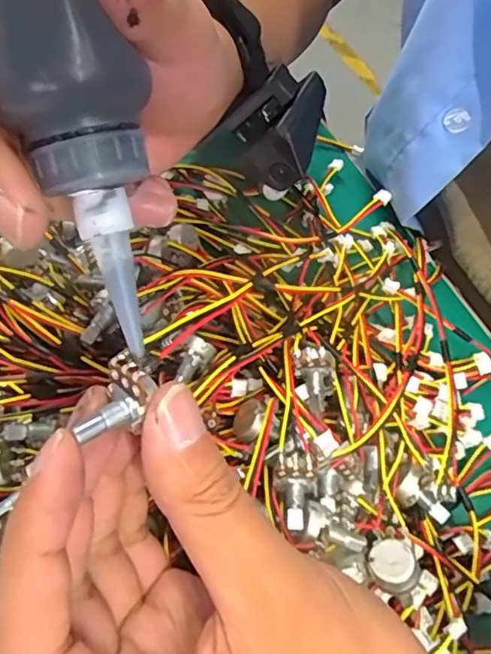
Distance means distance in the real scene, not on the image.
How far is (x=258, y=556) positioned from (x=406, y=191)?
20.0cm

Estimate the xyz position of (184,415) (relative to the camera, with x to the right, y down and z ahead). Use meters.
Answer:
(-0.016, 0.022, 0.159)

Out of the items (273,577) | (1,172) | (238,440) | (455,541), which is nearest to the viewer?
(1,172)

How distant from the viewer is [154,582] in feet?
0.64

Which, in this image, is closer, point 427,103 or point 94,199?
point 94,199

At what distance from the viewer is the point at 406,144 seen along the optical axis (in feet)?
0.91

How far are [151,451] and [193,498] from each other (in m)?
0.02

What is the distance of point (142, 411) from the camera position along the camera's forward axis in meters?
0.16

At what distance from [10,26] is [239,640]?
15.6 centimetres

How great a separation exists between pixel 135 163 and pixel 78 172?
0.01 meters

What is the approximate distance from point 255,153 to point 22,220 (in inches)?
6.01

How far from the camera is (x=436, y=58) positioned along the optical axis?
0.792 ft

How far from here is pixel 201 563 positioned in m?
0.16

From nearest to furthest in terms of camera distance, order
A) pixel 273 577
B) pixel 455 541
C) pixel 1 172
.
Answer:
pixel 1 172
pixel 273 577
pixel 455 541

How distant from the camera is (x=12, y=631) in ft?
0.44

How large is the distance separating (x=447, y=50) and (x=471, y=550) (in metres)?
0.21

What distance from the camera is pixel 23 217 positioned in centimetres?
13.4

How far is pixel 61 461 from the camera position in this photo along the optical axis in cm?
14.8

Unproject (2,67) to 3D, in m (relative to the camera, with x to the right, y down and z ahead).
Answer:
(-0.058, -0.062, 0.128)

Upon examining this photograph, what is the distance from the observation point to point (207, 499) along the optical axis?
158 mm

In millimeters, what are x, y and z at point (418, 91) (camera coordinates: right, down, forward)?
(80, -109, 258)
